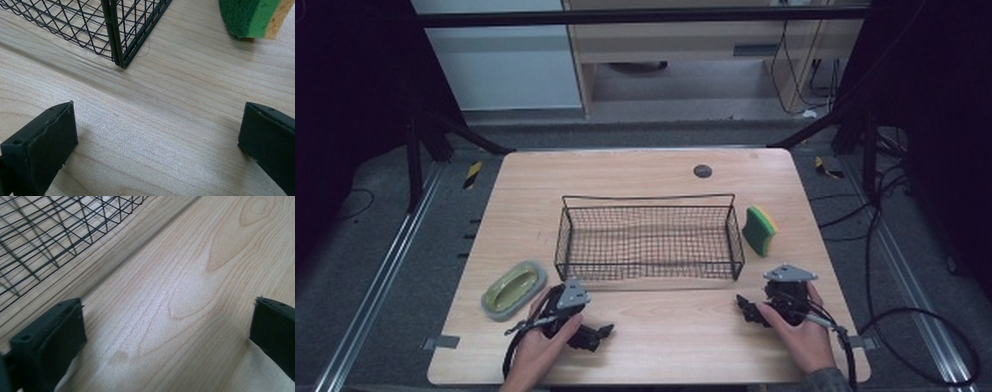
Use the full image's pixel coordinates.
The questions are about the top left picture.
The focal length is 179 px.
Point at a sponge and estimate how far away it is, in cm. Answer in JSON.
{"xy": [255, 15], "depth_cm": 10.6}
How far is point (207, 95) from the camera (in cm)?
11.0
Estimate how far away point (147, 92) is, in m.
0.111
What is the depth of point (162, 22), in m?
0.139
